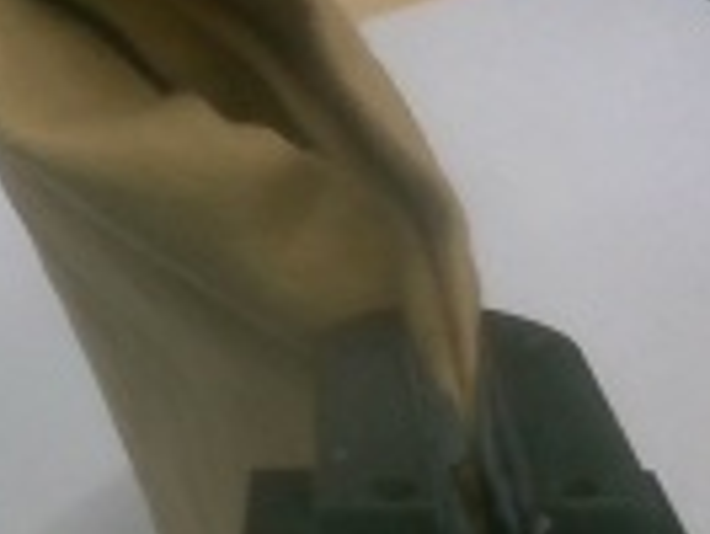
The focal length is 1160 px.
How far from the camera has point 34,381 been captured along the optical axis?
33.1 centimetres

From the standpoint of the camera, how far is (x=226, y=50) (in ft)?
0.34

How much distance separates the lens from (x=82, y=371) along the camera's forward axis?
33.8 cm

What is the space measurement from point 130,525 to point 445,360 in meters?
0.22

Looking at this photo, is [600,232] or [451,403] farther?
[600,232]

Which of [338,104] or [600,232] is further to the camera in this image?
[600,232]

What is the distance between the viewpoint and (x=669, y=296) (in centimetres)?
43.4

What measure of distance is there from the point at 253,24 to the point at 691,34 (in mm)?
520

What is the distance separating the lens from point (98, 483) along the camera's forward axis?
1.025 feet

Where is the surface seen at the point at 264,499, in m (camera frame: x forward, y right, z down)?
(0.088, -0.007, 0.018)

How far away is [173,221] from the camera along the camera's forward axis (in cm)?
10.1

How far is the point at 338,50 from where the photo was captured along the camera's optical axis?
10.1 cm

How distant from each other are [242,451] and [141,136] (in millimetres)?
48

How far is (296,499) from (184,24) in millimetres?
44

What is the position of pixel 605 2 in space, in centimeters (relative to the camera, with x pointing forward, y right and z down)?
(58.5, 12.3, -13.0)

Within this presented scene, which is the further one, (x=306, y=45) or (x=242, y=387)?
(x=242, y=387)

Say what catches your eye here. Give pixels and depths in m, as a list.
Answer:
- cloth (184, 152): 0.100 m

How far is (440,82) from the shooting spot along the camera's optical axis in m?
0.49
